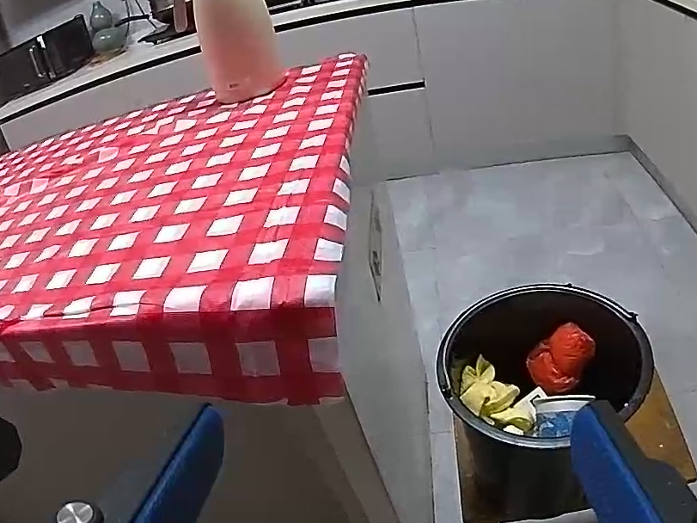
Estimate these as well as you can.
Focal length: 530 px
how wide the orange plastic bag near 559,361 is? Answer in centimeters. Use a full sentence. The true width of the orange plastic bag near 559,361 is 9.1 cm.
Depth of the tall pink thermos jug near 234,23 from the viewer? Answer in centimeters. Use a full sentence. In camera coordinates, the tall pink thermos jug near 234,23 has a depth of 74.5 cm.
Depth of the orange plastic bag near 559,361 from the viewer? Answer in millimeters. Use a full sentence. Seen from the camera, the orange plastic bag near 559,361 lies at a depth of 635 mm.
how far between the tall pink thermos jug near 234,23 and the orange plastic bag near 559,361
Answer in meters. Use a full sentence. A straight line from the tall pink thermos jug near 234,23 to the orange plastic bag near 559,361 would be 0.689 m long.
